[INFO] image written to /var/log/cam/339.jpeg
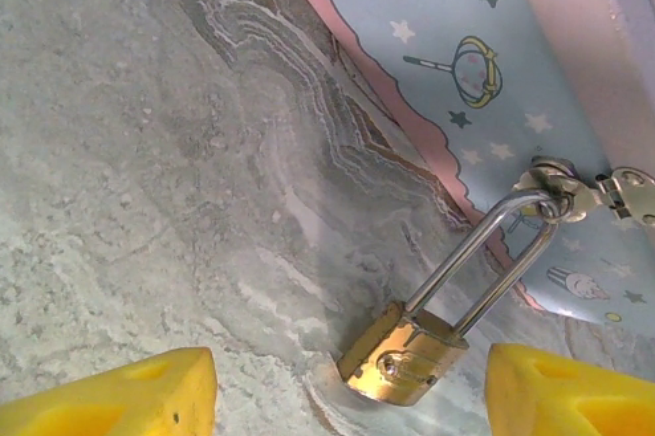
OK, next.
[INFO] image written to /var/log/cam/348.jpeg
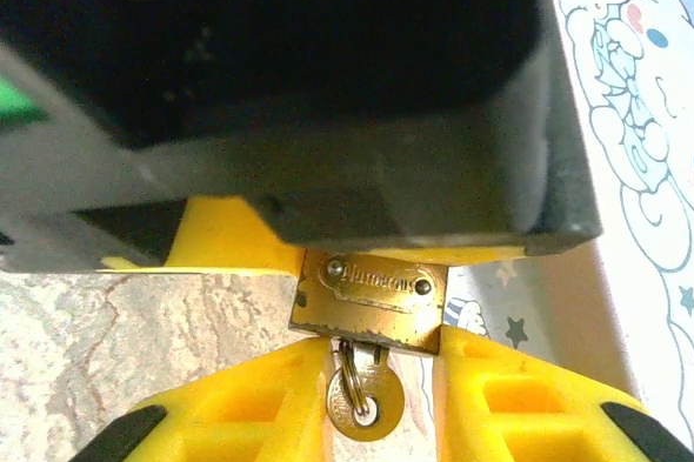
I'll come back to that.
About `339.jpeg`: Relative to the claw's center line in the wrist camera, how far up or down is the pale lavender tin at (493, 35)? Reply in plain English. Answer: Jog 2.1 inches up.
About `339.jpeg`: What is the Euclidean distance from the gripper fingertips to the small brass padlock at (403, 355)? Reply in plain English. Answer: It's 2.0 inches.
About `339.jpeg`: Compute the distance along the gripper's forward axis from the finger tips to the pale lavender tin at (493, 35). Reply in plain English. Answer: 1.7 inches more.
